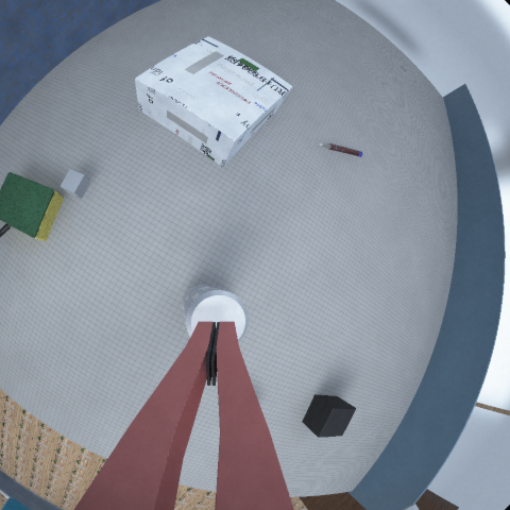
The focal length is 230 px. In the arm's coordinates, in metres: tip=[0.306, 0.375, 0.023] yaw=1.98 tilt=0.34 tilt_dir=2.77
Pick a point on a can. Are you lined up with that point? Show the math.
Can: pixel (214, 308)
Spot straight below the gripper: (205, 316)
Offset right in the picture ≈ 0.007 m
Offset up in the picture ≈ 0.006 m
Picture right, in the arm's axes = (cos(yaw), sin(yaw)) = (cos(1.98), sin(1.98)) = (-0.398, 0.917)
Picture up, in the arm's axes = (-sin(yaw), cos(yaw)) = (-0.917, -0.398)
Move = offset right * picture right + offset up * picture up = 0.007 * (-0.398, 0.917) + 0.006 * (-0.917, -0.398) = (-0.008, 0.004) m
Target = tip + move = (0.306, 0.375) + (-0.008, 0.004) = (0.298, 0.379) m
Length of the move = sqrt((-0.008)^2 + 0.004^2) = 0.009 m
Lined up (within 0.02 m)? 0.009 < 0.02, so yes
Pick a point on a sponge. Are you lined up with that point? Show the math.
Sponge: pixel (27, 206)
Spot straight below the gripper: (205, 316)
Offset right in the picture ≈ -0.245 m
Offset up in the picture ≈ 0.119 m
Picture right, in the arm's axes = (cos(yaw), sin(yaw)) = (cos(1.98), sin(1.98)) = (-0.398, 0.917)
Picture up, in the arm's axes = (-sin(yaw), cos(yaw)) = (-0.917, -0.398)
Move = offset right * picture right + offset up * picture up = -0.245 * (-0.398, 0.917) + 0.119 * (-0.917, -0.398) = (-0.012, -0.272) m
Target = tip + move = (0.306, 0.375) + (-0.012, -0.272) = (0.294, 0.103) m
Length of the move = sqrt((-0.012)^2 + (-0.272)^2) = 0.272 m
Lined up (within 0.02 m)? 0.272 >= 0.02, so no
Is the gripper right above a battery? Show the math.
Battery: pixel (0, 233)
Spot straight below the gripper: (205, 316)
Offset right in the picture ≈ -0.321 m
Offset up in the picture ≈ 0.088 m
Picture right, in the arm's axes = (cos(yaw), sin(yaw)) = (cos(1.98), sin(1.98)) = (-0.398, 0.917)
Picture up, in the arm's axes = (-sin(yaw), cos(yaw)) = (-0.917, -0.398)
Move = offset right * picture right + offset up * picture up = -0.321 * (-0.398, 0.917) + 0.088 * (-0.917, -0.398) = (0.047, -0.329) m
Target = tip + move = (0.306, 0.375) + (0.047, -0.329) = (0.353, 0.046) m
Length of the move = sqrt(0.047^2 + (-0.329)^2) = 0.332 m
Lined up (within 0.02 m)? 0.332 >= 0.02, so no
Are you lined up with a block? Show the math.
Block: pixel (75, 184)
Spot straight below the gripper: (205, 316)
Offset right in the picture ≈ -0.171 m
Offset up in the picture ≈ 0.151 m
Picture right, in the arm's axes = (cos(yaw), sin(yaw)) = (cos(1.98), sin(1.98)) = (-0.398, 0.917)
Picture up, in the arm's axes = (-sin(yaw), cos(yaw)) = (-0.917, -0.398)
Move = offset right * picture right + offset up * picture up = -0.171 * (-0.398, 0.917) + 0.151 * (-0.917, -0.398) = (-0.070, -0.217) m
Target = tip + move = (0.306, 0.375) + (-0.070, -0.217) = (0.236, 0.158) m
Length of the move = sqrt((-0.070)^2 + (-0.217)^2) = 0.228 m
Lined up (within 0.02 m)? 0.228 >= 0.02, so no
